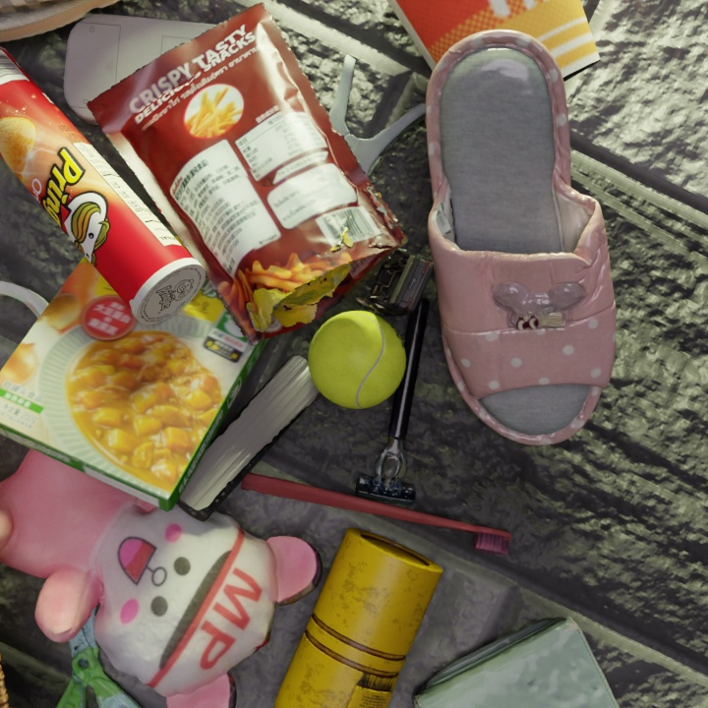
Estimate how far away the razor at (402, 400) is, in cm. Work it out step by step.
Edge pixels: (421, 298), (407, 506)
Physical size across the view: about 14.4 cm
Size in the image = sqrt((421 - 407)^2 + (506 - 298)^2) = 208 px
Focal length: about 900 px
Depth = focal length * physical size / size in the image = 900 * 14.4 / 208 = 62.3 cm
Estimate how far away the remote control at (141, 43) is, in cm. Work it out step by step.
Edge pixels: (89, 123), (218, 25)
Physical size across the view: about 11.2 cm
Size in the image = sqrt((218 - 89)^2 + (123 - 25)^2) = 162 px
Depth = focal length * physical size / size in the image = 900 * 11.2 / 162 = 62.2 cm
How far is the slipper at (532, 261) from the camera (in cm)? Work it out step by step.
Edge pixels: (493, 28), (548, 445)
Physical size across the view: about 26.5 cm
Size in the image = sqrt((548 - 493)^2 + (445 - 28)^2) = 421 px
Depth = focal length * physical size / size in the image = 900 * 26.5 / 421 = 56.7 cm
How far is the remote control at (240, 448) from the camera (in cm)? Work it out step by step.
Edge pixels: (309, 370), (183, 509)
Physical size across the view: about 12.3 cm
Size in the image = sqrt((309 - 183)^2 + (509 - 370)^2) = 188 px
Depth = focal length * physical size / size in the image = 900 * 12.3 / 188 = 58.9 cm
